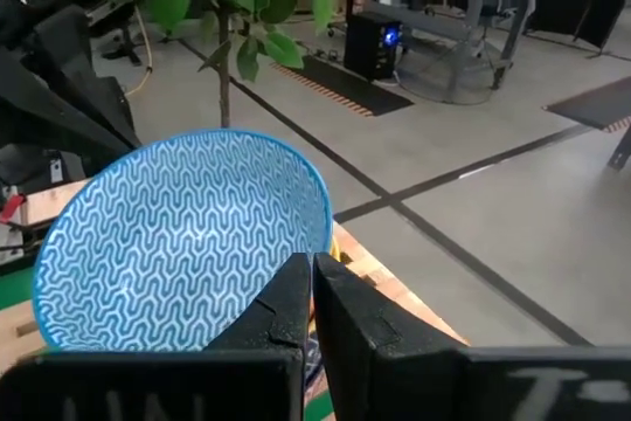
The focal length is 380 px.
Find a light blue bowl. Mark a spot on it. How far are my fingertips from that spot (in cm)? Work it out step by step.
Where the fingertips would meet: at (318, 273), depth ~ 10.9 cm
Light blue bowl: at (174, 235), depth ~ 18.4 cm
Ahead = object depth - fingertip depth = 18.4 - 10.9 = 7.5 cm
Right of the fingertips ~ -6.2 cm
Down from the fingertips ~ -0.6 cm
Straight-line distance = sqrt(ahead**2 + right**2 + down**2) = sqrt(7.5**2 + (-6.2)**2 + (-0.6)**2) = 9.7 cm
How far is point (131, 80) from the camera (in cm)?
359.7
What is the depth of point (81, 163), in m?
1.53
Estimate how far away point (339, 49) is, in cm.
393.0
